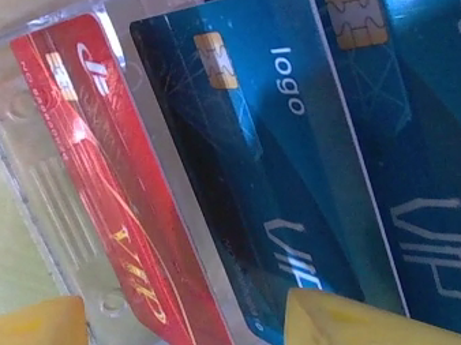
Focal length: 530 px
How far to the left or right of where the gripper is pointing is the red card at pixel (67, 60) (mm)? Just the number. Positive means right. Answer: -23
how far do the fingers have to go forward to get to the red card at pixel (67, 60)
(Unit: mm) Just the number. Answer: 29
